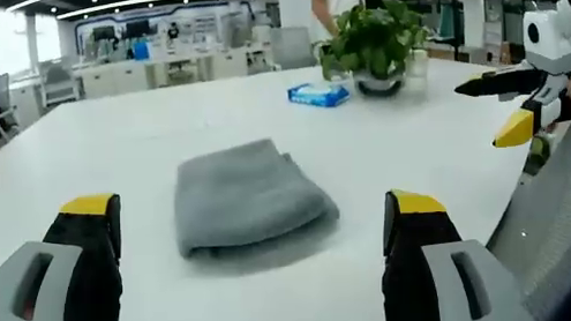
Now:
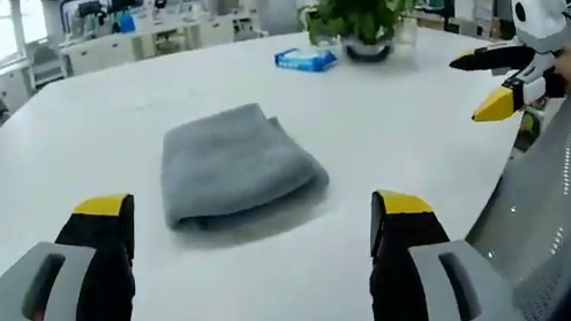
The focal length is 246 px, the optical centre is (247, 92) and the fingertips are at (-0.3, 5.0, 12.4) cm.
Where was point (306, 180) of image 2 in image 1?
[316, 214]
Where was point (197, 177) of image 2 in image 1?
[210, 208]
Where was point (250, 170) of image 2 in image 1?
[262, 203]
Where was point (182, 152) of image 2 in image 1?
[195, 184]
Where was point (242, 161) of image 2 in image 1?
[255, 194]
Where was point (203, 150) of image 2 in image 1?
[216, 183]
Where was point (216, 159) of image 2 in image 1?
[228, 192]
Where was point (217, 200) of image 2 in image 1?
[229, 231]
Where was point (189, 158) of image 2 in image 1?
[202, 190]
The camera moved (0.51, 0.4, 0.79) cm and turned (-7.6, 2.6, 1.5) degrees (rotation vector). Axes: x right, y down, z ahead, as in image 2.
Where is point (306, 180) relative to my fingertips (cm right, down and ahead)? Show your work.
Match in image 1: (316, 214)
Lens distortion: too large to triangulate
Depth ≈ 23.7 cm
Right of the camera ≈ 6.0 cm
Down from the camera ≈ 9.0 cm
From the fingertips = (right, down, depth) − fingertips = (6.0, 9.0, 23.7) − (-0.3, 5.0, 12.4) = (6.3, 4.0, 11.3) cm
Between the fingers? no
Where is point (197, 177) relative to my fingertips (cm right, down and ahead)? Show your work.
Match in image 1: (210, 208)
Lens distortion: small
Without the rotation = (210, 208) rotated by (7.6, -2.6, -1.5) degrees = (203, 172)
Shift in x = 203 − 197 = 6 px, too small to triangulate
Depth ≈ 25.3 cm
Right of the camera ≈ -5.5 cm
Down from the camera ≈ 9.2 cm
From the fingertips = (right, down, depth) − fingertips = (-5.5, 9.2, 25.3) − (-0.3, 5.0, 12.4) = (-5.2, 4.2, 12.9) cm
Between the fingers? no
